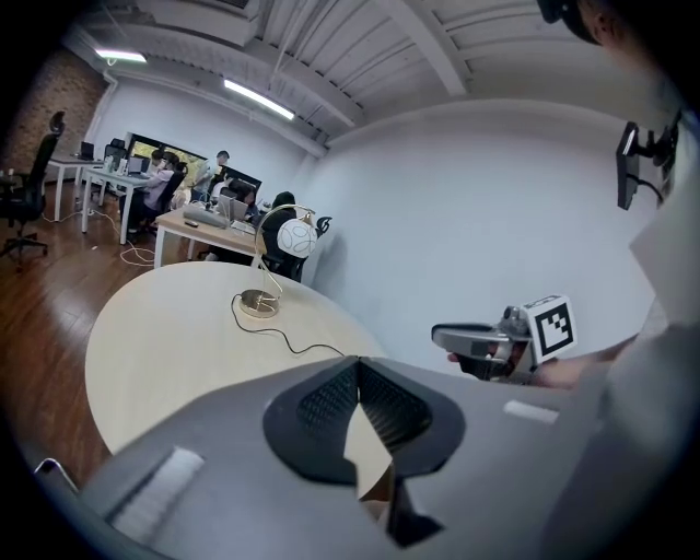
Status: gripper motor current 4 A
Between the globe at (294, 238) and point (327, 151), what's closest to the camera? -> globe at (294, 238)
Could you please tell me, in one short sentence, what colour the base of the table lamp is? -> The lamp's base is gold.
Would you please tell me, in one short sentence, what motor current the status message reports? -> The reported motor current is 4 A.
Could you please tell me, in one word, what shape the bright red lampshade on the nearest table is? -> White
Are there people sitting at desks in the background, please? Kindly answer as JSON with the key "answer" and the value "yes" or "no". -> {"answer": "yes"}
Can you tell me which is farther away, point (276, 358) or point (338, 328)? -> point (338, 328)
